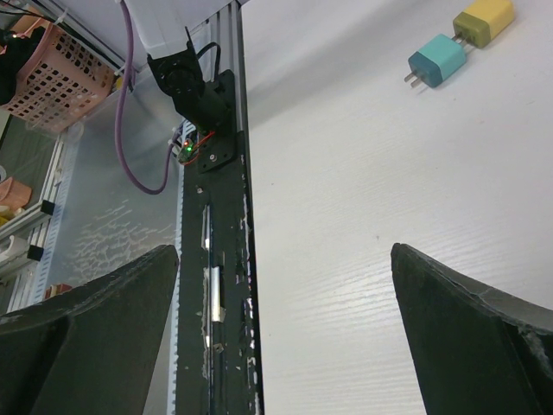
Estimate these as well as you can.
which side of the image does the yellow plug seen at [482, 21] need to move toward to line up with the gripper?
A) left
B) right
A
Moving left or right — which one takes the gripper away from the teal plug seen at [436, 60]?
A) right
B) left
B
